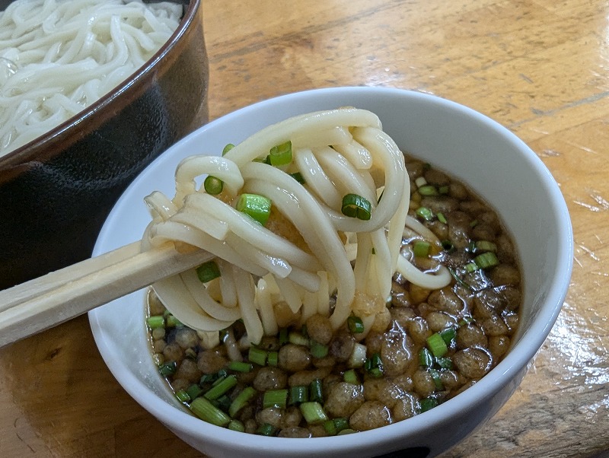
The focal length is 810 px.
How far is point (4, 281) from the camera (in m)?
0.237
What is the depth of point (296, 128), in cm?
20.5
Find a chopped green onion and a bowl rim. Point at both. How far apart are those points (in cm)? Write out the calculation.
Chopped green onion: pixel (209, 412), depth ≈ 22.0 cm
Bowl rim: pixel (435, 413), depth ≈ 18.1 cm
Offset across the image ≈ 5.6 cm
Depth offset = 22.0 − 18.1 = 3.9 cm
Total distance = √(offset across the image² + depth offset²) = √(5.6² + 3.9²) = 6.8 cm
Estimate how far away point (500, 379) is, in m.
0.184
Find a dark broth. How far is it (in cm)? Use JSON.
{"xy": [392, 349], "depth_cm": 22.8}
